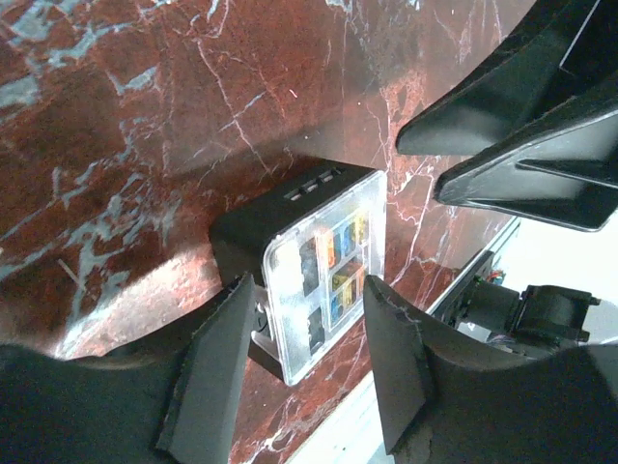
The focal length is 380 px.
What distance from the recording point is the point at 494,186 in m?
0.161

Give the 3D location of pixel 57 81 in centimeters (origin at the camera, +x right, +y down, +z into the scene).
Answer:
(-7.1, -4.3, 10.5)

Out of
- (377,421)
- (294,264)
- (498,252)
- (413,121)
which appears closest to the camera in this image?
(294,264)

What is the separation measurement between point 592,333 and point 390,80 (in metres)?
0.364

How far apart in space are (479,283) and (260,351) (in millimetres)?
418

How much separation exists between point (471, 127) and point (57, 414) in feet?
0.646

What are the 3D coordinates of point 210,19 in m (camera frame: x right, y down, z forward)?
(-0.036, -0.077, 0.135)

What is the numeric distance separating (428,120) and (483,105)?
2.8 centimetres

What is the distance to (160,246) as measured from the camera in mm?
146

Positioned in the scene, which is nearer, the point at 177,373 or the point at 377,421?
the point at 177,373

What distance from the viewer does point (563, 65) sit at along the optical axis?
17.6 centimetres

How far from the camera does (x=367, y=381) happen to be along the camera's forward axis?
349 millimetres

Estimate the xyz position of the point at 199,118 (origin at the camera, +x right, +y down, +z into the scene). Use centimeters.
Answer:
(-4.2, -4.4, 14.3)

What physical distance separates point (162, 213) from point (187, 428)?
87 mm

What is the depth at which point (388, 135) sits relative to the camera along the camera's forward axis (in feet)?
0.837

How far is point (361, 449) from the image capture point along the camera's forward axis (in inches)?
14.96

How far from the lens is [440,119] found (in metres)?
0.182

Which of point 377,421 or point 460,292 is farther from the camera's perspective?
point 460,292

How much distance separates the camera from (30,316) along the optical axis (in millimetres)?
117

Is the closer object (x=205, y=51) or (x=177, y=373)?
(x=177, y=373)

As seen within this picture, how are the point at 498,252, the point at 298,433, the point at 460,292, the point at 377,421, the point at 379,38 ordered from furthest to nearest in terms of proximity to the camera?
the point at 498,252 → the point at 460,292 → the point at 377,421 → the point at 298,433 → the point at 379,38

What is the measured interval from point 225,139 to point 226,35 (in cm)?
3.9

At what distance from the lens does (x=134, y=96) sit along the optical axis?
0.123 meters
